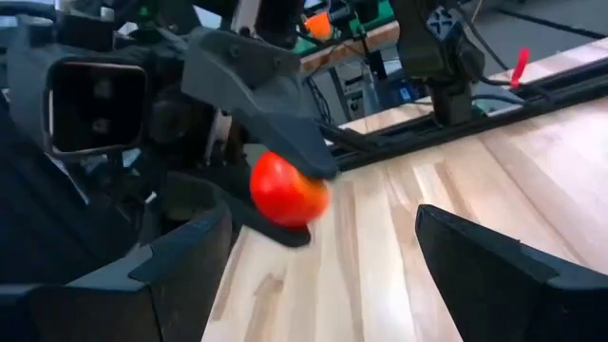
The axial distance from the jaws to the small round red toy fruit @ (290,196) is 7 millimetres.
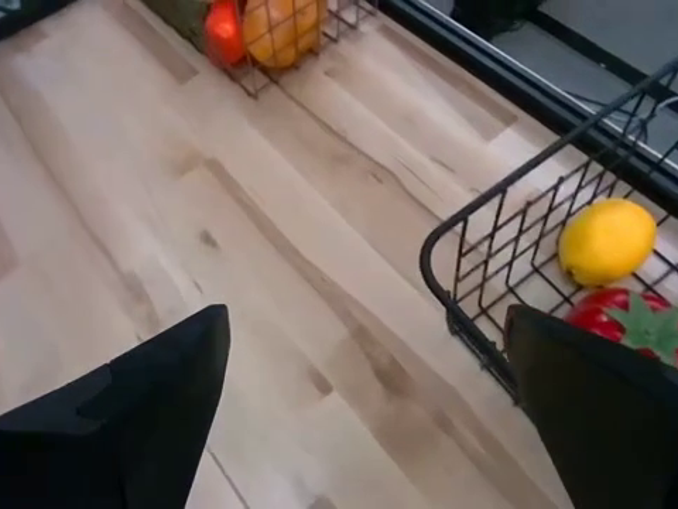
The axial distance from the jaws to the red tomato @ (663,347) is 106 millimetres.
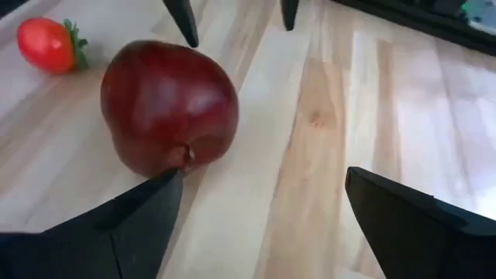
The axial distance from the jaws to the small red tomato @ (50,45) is 66 millimetres.
